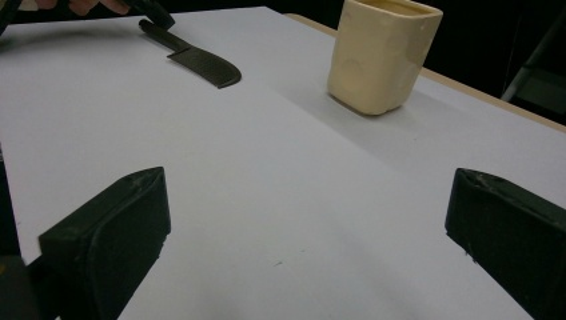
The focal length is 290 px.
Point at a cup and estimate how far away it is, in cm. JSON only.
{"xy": [387, 28], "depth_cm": 26.6}
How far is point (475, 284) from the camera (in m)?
0.184
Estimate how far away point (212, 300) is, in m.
0.160
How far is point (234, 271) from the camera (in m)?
0.174
